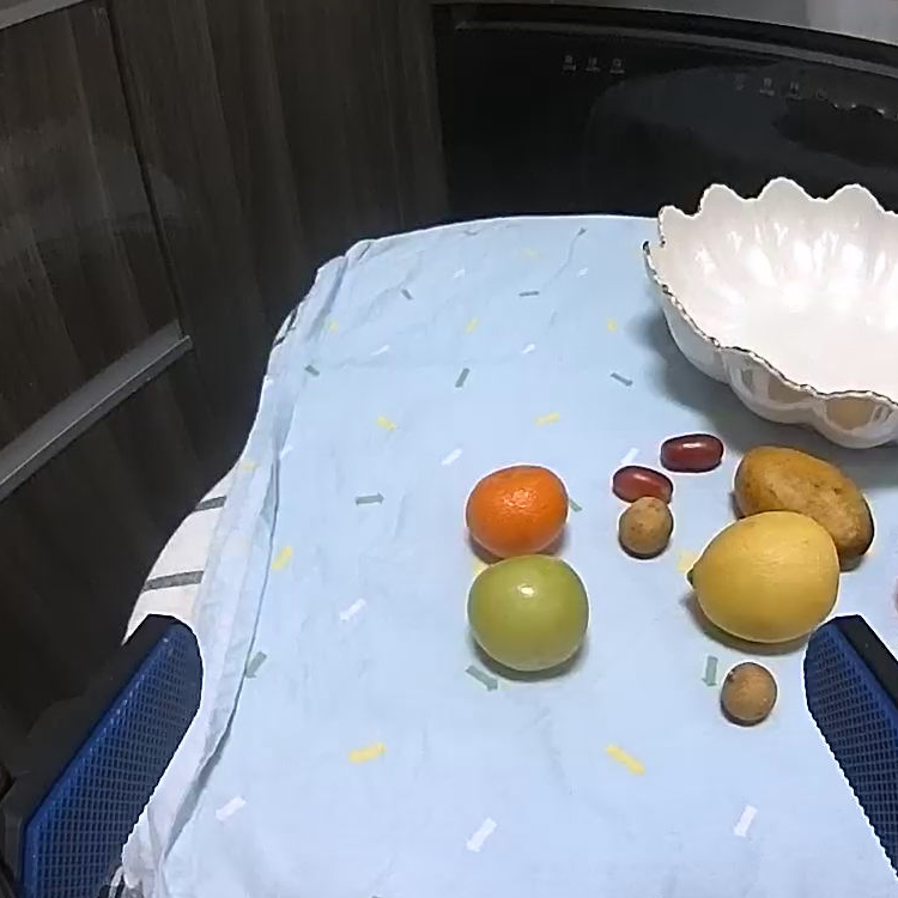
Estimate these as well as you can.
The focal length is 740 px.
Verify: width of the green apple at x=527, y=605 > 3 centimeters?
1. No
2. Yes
2
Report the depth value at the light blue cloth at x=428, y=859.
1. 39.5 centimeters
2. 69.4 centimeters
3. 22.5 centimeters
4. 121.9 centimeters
3
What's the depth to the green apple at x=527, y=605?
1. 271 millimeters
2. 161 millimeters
1
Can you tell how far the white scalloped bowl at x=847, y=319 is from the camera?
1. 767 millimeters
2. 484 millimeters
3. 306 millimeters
2
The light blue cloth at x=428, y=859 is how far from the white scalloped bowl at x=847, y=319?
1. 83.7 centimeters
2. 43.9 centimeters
2
